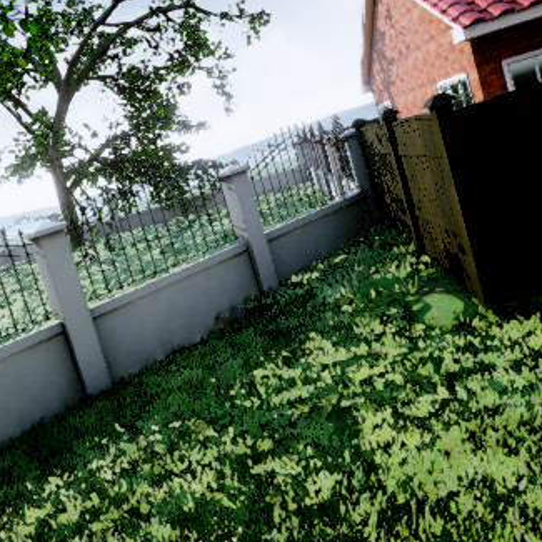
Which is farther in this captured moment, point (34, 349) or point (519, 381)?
point (34, 349)

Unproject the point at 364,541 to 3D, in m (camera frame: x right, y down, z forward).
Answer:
(0.58, 1.79, 3.98)

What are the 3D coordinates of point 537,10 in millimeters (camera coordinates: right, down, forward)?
(5084, -5101, 10839)

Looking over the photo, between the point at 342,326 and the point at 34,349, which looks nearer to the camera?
the point at 34,349

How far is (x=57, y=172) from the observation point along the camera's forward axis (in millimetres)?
25415

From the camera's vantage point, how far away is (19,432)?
22.5ft

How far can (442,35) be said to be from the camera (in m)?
12.7

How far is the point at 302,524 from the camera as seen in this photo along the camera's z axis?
14.1ft

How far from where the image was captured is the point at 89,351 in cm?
743

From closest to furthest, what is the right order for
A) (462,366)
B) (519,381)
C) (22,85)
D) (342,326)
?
(519,381) < (462,366) < (342,326) < (22,85)

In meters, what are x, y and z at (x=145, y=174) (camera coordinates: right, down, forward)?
(-6.61, -5.09, 26.90)

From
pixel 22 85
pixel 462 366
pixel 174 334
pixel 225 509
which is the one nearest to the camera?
pixel 225 509

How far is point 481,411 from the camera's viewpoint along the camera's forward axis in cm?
520

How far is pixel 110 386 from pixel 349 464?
4.04m

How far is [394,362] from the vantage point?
6.47 meters

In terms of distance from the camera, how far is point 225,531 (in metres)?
4.30

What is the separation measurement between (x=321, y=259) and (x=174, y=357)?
13.7 feet

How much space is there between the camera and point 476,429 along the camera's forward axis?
190 inches

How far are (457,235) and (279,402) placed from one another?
3260 millimetres

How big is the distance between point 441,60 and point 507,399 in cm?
1045

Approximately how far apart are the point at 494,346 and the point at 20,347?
5668mm

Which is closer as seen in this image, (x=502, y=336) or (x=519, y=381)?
(x=519, y=381)

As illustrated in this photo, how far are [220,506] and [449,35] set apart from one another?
37.9 feet
